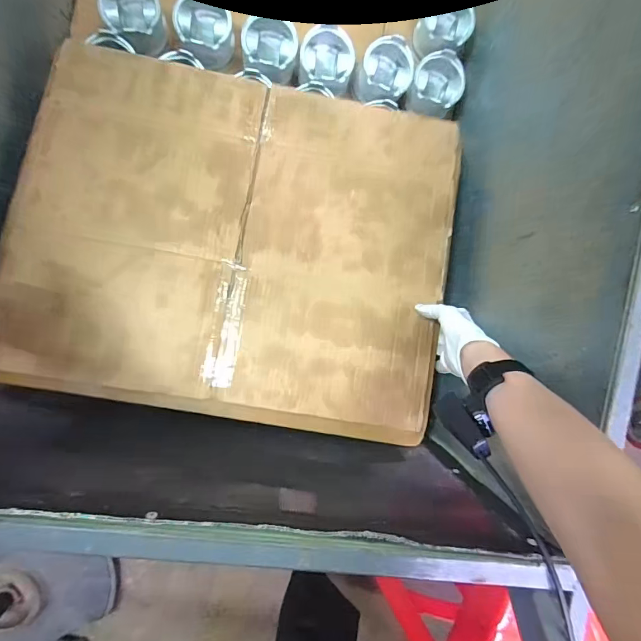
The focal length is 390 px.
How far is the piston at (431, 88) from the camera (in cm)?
70.2
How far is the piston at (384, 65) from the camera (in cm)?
69.2
